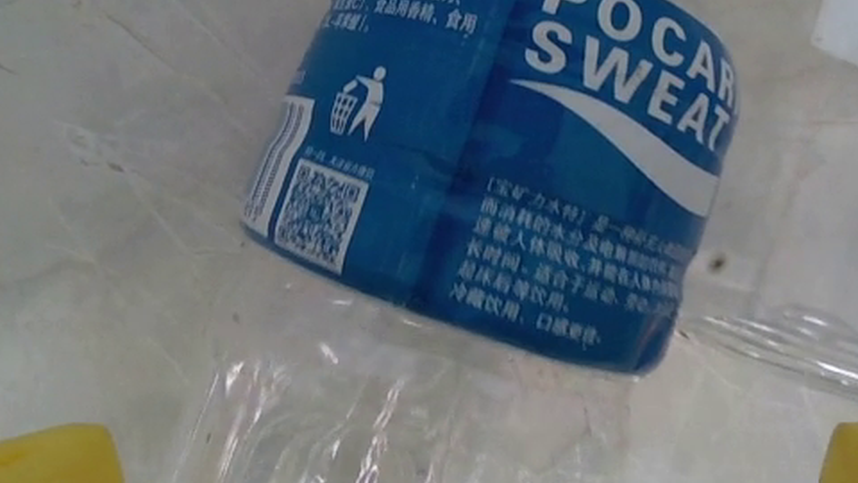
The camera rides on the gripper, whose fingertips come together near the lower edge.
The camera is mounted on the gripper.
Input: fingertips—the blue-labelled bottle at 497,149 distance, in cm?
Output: 4.2 centimeters
